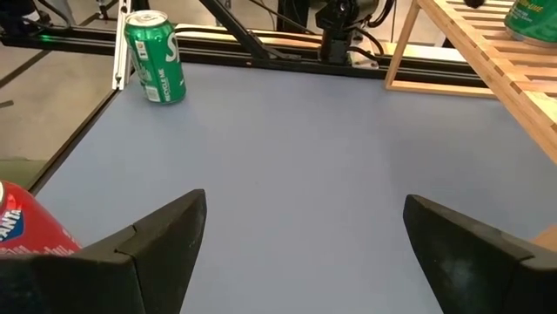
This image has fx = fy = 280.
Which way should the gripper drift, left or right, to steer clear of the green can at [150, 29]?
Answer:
right
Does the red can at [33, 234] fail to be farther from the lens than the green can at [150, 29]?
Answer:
yes
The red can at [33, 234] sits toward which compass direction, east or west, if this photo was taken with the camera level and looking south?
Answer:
east
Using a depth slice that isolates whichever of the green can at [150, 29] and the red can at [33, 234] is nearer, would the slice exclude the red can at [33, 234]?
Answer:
no
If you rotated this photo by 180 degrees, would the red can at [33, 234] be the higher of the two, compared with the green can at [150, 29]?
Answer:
yes
